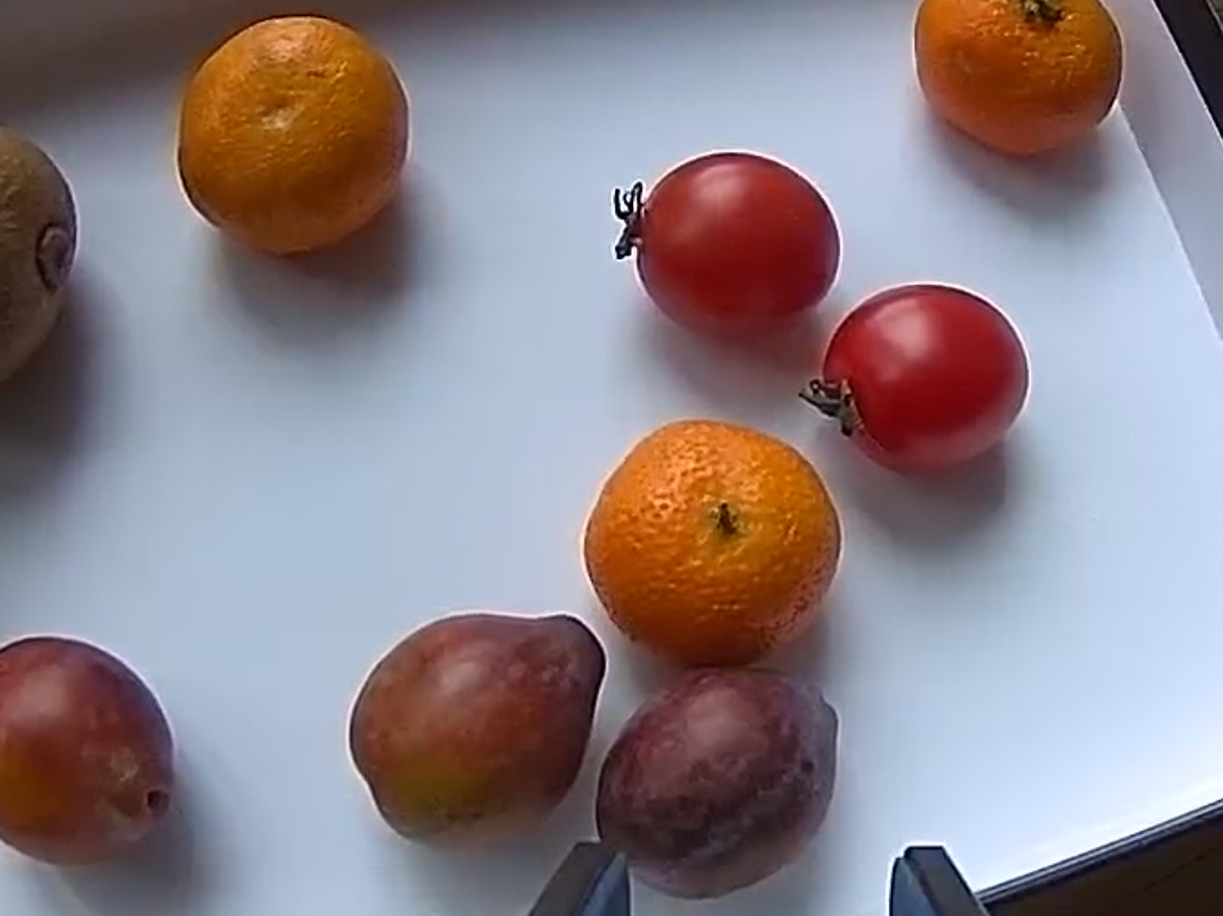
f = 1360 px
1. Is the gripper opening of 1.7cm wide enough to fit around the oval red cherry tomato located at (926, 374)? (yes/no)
no
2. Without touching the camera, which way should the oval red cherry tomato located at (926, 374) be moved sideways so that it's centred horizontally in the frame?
left
